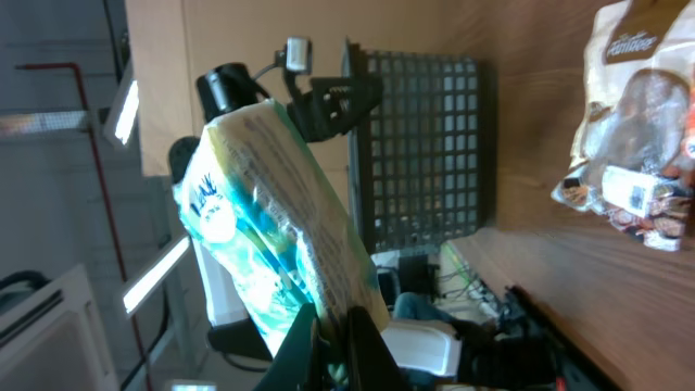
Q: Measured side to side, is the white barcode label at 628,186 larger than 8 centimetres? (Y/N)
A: N
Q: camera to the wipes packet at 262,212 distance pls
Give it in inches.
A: about 3.5 inches
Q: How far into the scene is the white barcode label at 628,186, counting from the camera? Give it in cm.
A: about 33.3 centimetres
